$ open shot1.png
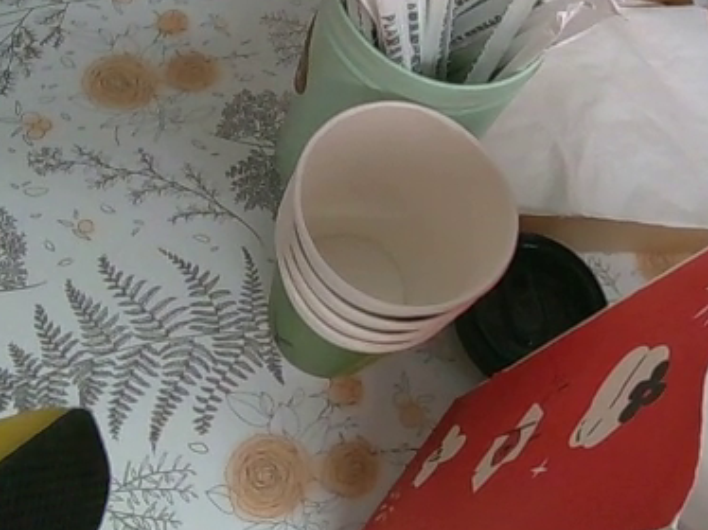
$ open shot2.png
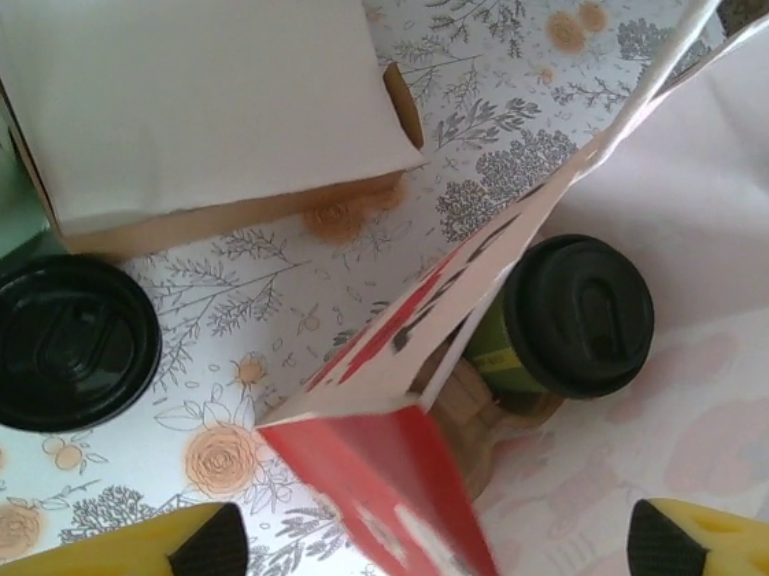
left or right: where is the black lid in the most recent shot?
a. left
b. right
a. left
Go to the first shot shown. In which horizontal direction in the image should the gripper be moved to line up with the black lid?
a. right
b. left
a. right
